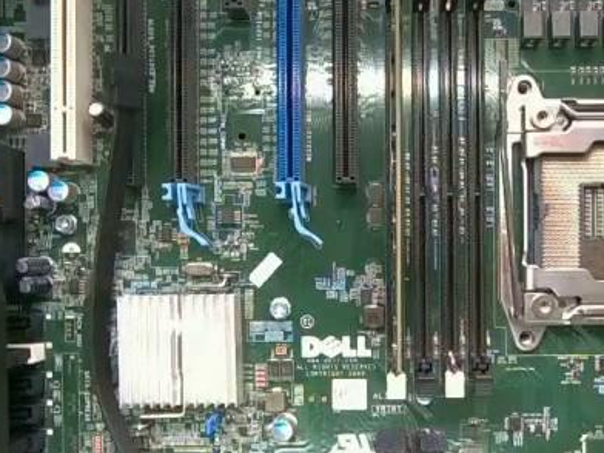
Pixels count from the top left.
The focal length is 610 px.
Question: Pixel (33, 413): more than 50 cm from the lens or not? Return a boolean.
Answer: false

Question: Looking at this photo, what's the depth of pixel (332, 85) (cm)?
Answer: 23.3 cm

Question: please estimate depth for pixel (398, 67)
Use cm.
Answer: 22.4 cm

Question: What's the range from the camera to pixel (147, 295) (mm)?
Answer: 239 mm

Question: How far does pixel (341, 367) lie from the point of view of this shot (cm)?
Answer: 22.7 cm

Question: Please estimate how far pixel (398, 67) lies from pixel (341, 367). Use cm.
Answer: 11.4 cm

